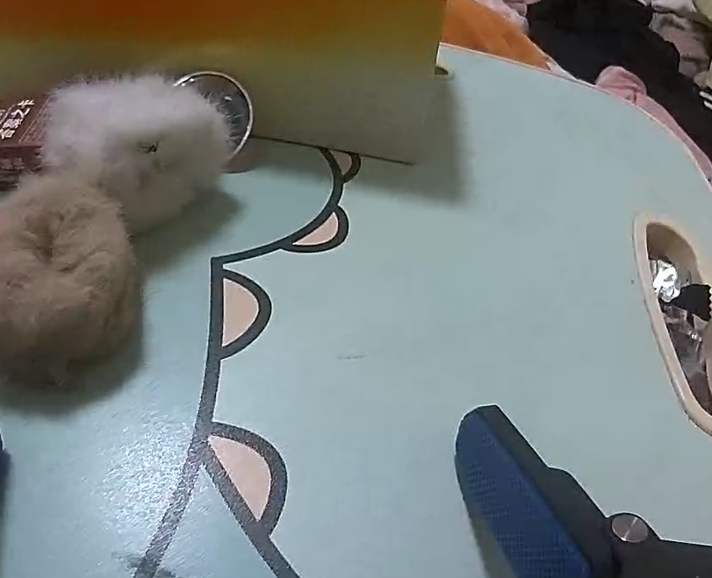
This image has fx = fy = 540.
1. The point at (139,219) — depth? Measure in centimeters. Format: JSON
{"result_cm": 14.5}
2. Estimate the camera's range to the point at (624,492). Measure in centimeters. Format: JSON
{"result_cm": 11.9}
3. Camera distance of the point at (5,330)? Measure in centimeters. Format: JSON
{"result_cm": 10.0}
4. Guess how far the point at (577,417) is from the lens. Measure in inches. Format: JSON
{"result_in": 5.3}
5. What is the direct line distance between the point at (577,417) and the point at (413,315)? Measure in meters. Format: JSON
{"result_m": 0.054}
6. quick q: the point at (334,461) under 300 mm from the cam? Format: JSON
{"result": true}
